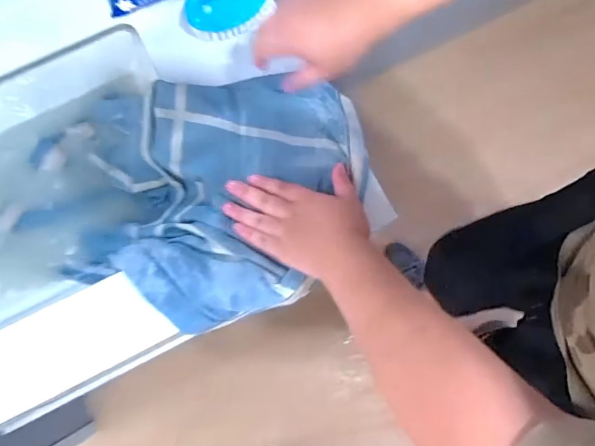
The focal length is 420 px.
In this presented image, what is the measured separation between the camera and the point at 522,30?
1056 millimetres

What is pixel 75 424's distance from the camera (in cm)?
108.1

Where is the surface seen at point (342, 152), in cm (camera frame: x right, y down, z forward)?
(5.4, -8.6, 50.0)

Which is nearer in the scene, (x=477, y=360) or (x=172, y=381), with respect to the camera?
(x=477, y=360)

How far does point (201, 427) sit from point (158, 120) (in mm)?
1003

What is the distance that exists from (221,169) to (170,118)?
3.37 inches

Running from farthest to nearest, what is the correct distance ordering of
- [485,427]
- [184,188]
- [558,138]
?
[558,138]
[184,188]
[485,427]

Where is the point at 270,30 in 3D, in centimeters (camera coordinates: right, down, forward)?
(-2.7, -19.2, 40.4)

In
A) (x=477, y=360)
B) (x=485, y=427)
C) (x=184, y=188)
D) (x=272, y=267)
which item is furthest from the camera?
(x=184, y=188)

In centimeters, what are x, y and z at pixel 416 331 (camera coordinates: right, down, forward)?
(8.3, 7.6, 29.6)

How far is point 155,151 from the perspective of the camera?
0.488 meters

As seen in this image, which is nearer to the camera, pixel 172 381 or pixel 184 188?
pixel 184 188

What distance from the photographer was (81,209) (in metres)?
0.566

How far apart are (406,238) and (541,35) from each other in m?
0.654

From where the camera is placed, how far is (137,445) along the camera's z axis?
114.9 centimetres

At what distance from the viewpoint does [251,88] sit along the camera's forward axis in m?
0.507

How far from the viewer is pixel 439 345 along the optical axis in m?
0.283

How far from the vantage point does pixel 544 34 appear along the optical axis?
3.459 feet

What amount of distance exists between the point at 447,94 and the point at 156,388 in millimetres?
1180

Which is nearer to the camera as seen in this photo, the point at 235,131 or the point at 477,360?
the point at 477,360

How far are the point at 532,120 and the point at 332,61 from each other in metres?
1.024

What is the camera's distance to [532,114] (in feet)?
3.849

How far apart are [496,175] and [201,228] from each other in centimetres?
105.6
